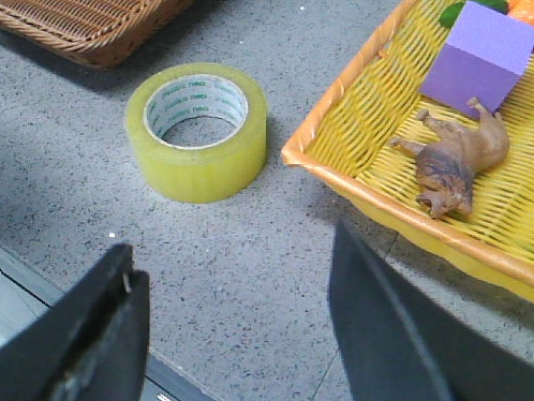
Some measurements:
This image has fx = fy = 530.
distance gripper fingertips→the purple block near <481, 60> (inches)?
13.7 in
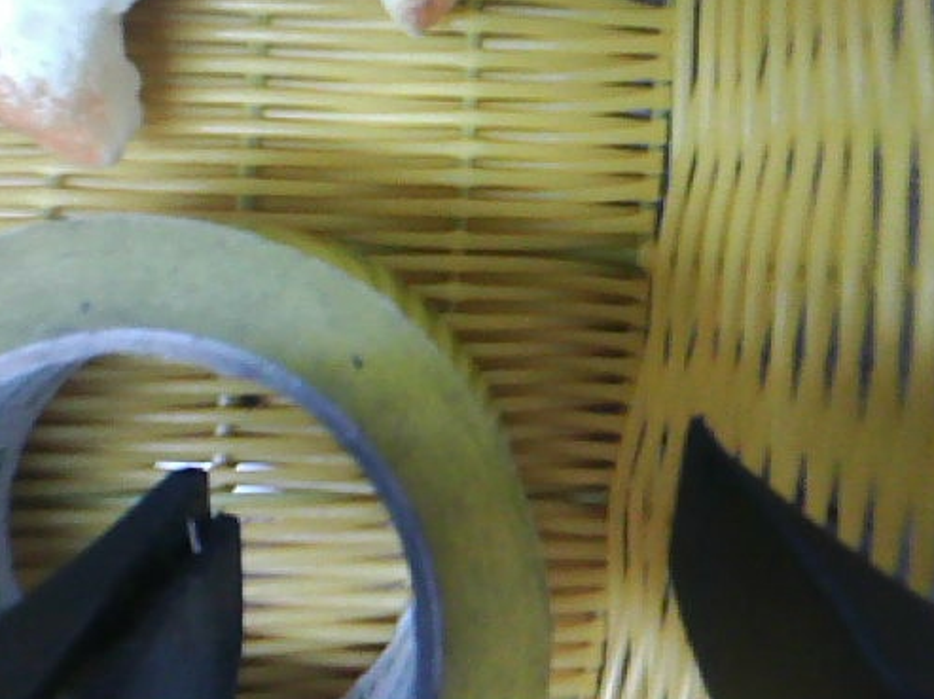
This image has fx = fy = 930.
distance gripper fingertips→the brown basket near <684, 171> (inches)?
3.2 in
